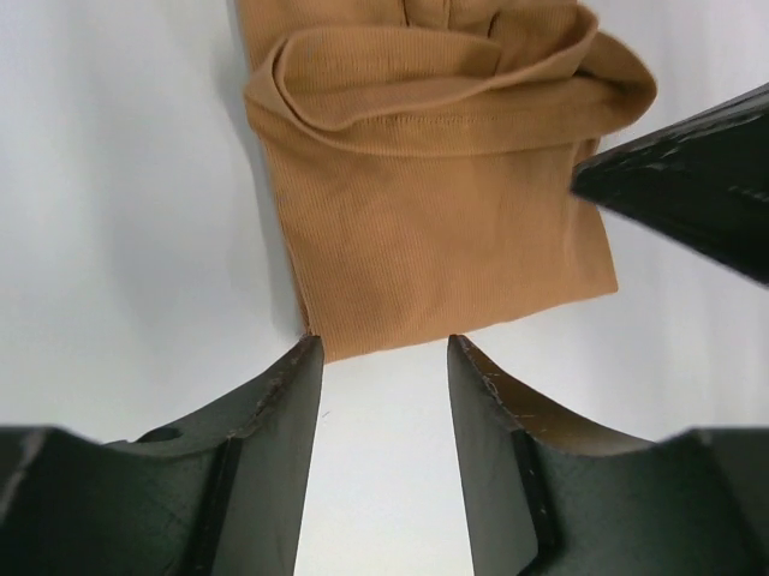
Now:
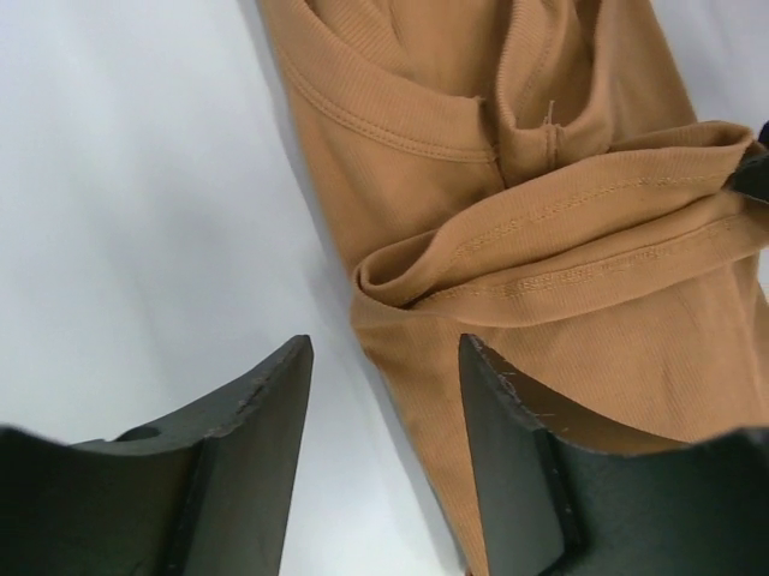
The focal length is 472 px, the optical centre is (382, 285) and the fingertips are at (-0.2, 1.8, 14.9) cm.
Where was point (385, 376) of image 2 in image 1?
[262, 143]
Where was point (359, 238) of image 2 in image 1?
[271, 20]
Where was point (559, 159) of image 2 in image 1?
[454, 6]
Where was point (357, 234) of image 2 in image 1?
[266, 15]
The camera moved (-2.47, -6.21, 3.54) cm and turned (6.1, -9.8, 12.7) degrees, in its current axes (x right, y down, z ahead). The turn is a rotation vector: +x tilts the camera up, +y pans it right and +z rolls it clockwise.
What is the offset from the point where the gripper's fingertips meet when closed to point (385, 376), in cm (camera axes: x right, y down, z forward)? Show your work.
Match in image 1: (262, 143)
Lens distortion: small
Corrected for the turn = (262, 143) rotated by (-6.1, 9.8, -12.7) degrees = (325, 219)
Disparity in y = 219 - 376 = -157 px
Pixels from centre = 219 - 285 = -66 px
Depth = (focal length × move down - pixels from centre × move ahead) / disparity = (472 × (-6.21) - (-66) × 3.54) / (-157) = (-2931.12 - (-233.64)) / (-157) = -2697.48 / (-157) = 17.2 cm
Right of the camera = (x - centre x) × depth / focal length = (385 - 382) × 17.2 / 472 = 0.1 cm
Down from the camera = (y - centre y) × depth / focal length = (376 - 285) × 17.2 / 472 = 3.3 cm
Offset = (right, down, depth) - fingertips = (0.1, 3.3, 17.2) - (-0.2, 1.8, 14.9) = (0.3, 1.5, 2.3) cm
If I closed now, would that point be between the fingertips? no
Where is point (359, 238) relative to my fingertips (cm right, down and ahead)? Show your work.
Match in image 1: (271, 20)
Lens distortion: small
Corrected for the turn = (271, 20) rotated by (-6.1, 9.8, -12.7) degrees = (311, 109)
Disparity in y = 109 - 238 = -129 px
Pixels from centre = 109 - 285 = -176 px
Depth = (focal length × move down - pixels from centre × move ahead) / disparity = (472 × (-6.21) - (-176) × 3.54) / (-129) = (-2931.12 - (-623.04)) / (-129) = -2308.08 / (-129) = 17.9 cm
Right of the camera = (x - centre x) × depth / focal length = (359 - 382) × 17.9 / 472 = -0.9 cm
Down from the camera = (y - centre y) × depth / focal length = (238 - 285) × 17.9 / 472 = -1.8 cm
Offset = (right, down, depth) - fingertips = (-0.9, -1.8, 17.9) - (-0.2, 1.8, 14.9) = (-0.7, -3.6, 3.0) cm
If I closed now, would that point be between the fingertips? no
